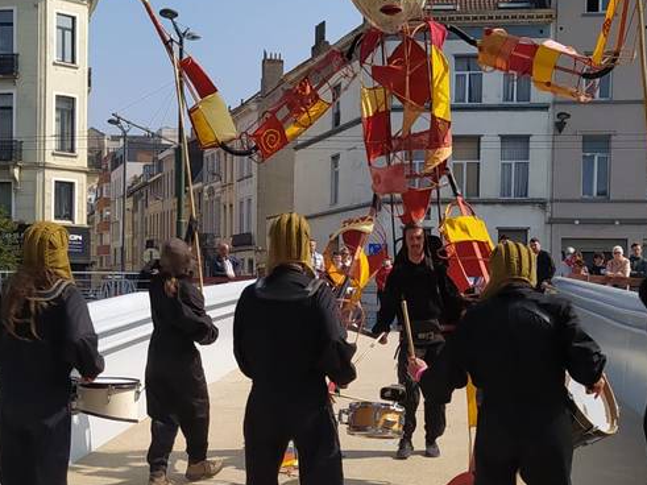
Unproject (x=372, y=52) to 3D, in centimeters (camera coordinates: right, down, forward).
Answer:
(31, -124, 718)

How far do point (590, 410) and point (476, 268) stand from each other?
2021 millimetres

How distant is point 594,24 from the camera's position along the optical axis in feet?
117

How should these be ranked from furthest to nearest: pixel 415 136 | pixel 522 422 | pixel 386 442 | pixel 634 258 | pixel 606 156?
pixel 606 156 > pixel 634 258 > pixel 386 442 > pixel 415 136 > pixel 522 422

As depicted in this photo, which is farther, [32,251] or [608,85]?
[608,85]

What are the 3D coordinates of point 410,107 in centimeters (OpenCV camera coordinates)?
(55, -85, 695)

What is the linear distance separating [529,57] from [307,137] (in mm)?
34175

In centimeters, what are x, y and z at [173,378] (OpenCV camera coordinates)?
(-92, 83, 654)

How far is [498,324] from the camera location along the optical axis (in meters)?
4.45

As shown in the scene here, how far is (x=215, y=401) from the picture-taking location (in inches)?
414

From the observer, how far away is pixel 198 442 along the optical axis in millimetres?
6826

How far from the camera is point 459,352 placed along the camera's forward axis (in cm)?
454

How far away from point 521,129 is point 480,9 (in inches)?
164

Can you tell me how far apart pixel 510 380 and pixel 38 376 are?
1923 mm

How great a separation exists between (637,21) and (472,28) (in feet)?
100

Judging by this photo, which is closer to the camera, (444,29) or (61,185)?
(444,29)

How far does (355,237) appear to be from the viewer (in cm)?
741

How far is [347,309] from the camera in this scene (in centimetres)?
791

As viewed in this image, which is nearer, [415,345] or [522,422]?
[522,422]

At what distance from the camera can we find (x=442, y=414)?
7.77 metres

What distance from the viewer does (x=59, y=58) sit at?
3864 cm

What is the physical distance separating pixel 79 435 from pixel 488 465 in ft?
13.2

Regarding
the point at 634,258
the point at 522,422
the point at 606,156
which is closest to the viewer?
the point at 522,422
